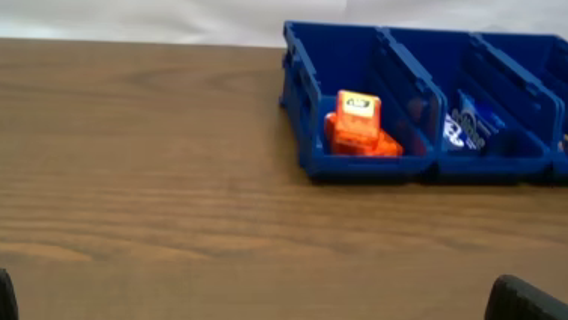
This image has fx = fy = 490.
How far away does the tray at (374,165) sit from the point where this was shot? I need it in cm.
Somewhere near 38.6 centimeters.
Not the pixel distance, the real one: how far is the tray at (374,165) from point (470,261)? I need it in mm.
It comes to 94 millimeters.
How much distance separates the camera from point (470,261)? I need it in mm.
Maybe 355 millimeters.
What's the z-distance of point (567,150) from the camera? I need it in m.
Approximately 0.478 meters.
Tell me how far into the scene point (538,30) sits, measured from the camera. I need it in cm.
66.7 centimeters.
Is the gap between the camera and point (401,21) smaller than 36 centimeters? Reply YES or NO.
NO.
